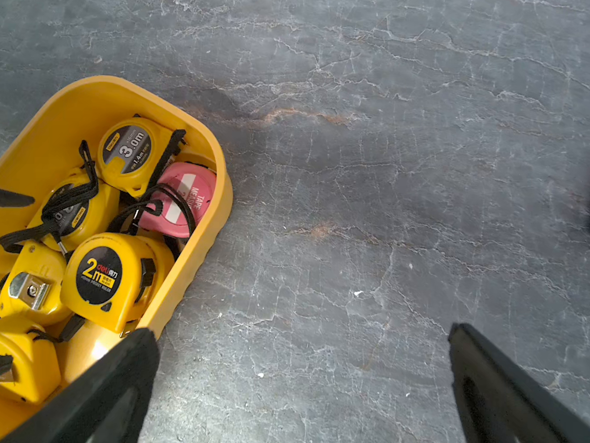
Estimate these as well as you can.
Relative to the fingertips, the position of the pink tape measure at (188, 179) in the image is higher.
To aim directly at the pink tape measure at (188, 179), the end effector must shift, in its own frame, down.
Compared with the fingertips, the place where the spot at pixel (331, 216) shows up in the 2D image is higher.
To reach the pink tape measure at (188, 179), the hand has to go left.
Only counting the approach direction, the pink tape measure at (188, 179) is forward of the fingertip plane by 16.3 cm.
